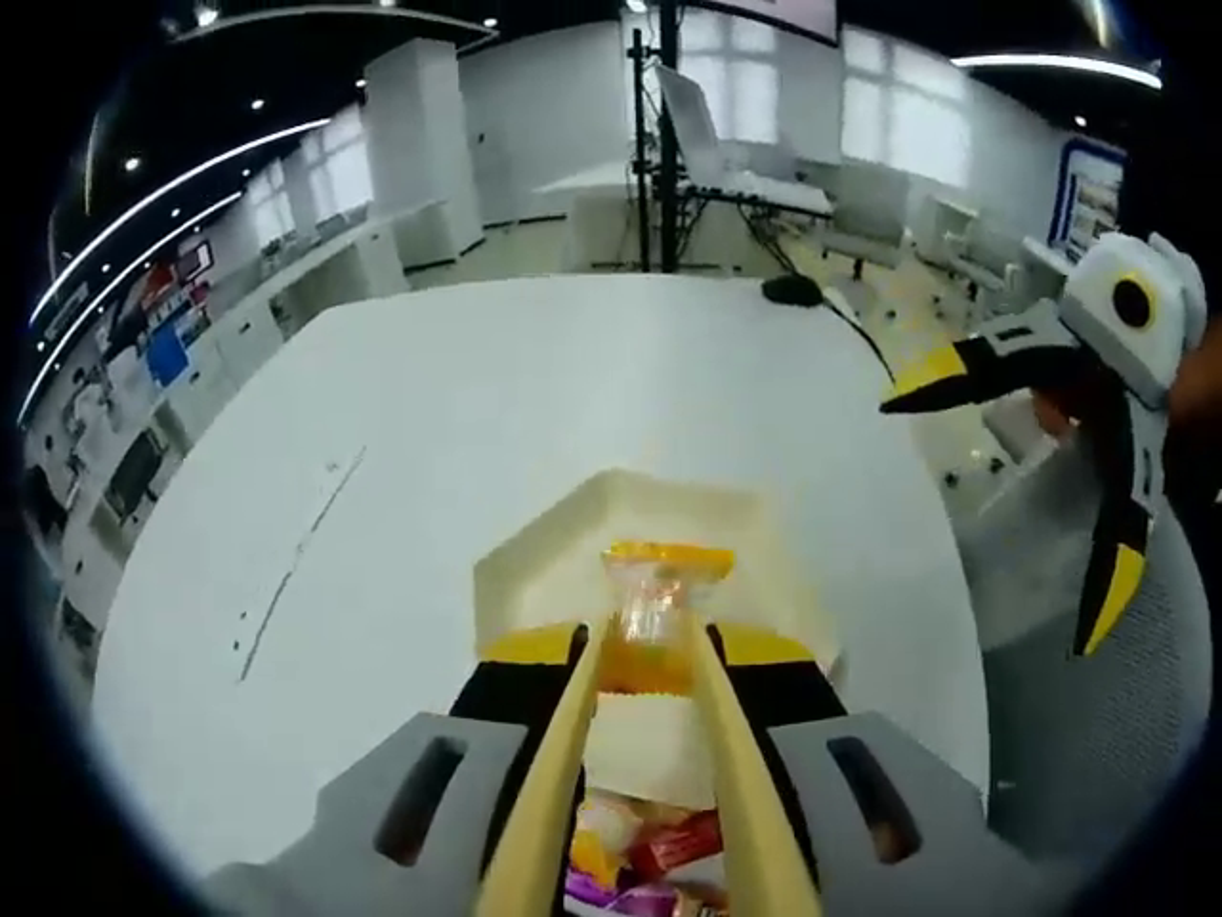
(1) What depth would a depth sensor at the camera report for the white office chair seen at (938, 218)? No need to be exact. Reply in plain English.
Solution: Relative to the camera, the white office chair seen at (938, 218) sits at a depth of 256 centimetres.
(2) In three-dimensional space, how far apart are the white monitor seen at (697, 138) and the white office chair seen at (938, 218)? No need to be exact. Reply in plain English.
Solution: The white monitor seen at (697, 138) and the white office chair seen at (938, 218) are 371 centimetres apart.
